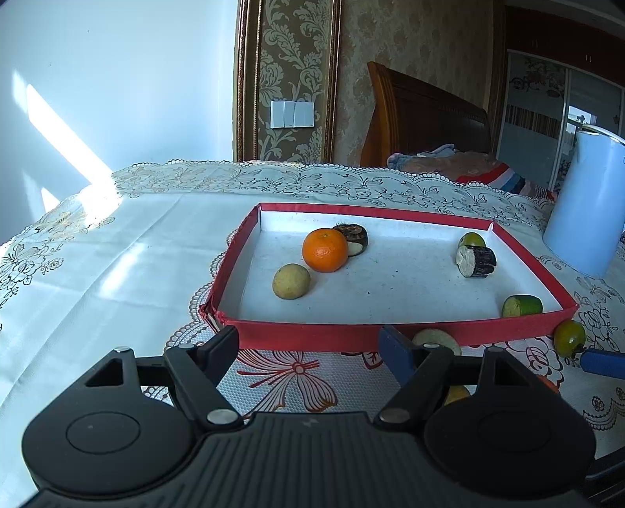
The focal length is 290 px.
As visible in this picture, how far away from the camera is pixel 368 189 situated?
50.9cm

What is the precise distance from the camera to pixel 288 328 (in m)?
0.169

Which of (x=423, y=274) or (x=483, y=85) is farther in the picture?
(x=483, y=85)

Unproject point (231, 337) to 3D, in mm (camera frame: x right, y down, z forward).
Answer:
(-36, 37, 124)

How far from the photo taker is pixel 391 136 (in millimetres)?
1130

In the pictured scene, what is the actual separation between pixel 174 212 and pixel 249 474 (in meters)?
0.396

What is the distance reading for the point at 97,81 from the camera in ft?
1.678

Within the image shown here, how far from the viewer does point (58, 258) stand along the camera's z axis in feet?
0.840

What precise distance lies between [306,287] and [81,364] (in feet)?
0.621

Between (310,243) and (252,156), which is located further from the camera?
(252,156)

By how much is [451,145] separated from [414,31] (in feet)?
2.309

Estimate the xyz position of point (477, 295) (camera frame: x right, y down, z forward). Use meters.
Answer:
(0.162, 0.040, 0.255)

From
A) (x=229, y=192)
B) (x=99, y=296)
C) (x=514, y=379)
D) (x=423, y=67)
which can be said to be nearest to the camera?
(x=514, y=379)

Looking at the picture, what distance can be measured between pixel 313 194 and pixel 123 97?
0.613 meters

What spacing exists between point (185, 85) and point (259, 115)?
0.244 metres

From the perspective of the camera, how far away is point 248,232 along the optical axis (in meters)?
0.293

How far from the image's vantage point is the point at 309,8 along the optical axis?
724mm

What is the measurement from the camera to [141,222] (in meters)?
0.346

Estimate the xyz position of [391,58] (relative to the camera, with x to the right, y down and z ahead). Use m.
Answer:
(0.379, -0.931, 1.136)

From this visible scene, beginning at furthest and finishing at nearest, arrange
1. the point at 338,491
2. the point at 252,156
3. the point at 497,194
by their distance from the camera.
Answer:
the point at 252,156, the point at 497,194, the point at 338,491

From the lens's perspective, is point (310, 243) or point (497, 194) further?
point (497, 194)

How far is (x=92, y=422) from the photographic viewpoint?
0.045 meters

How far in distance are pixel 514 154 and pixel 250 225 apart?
366.2 cm
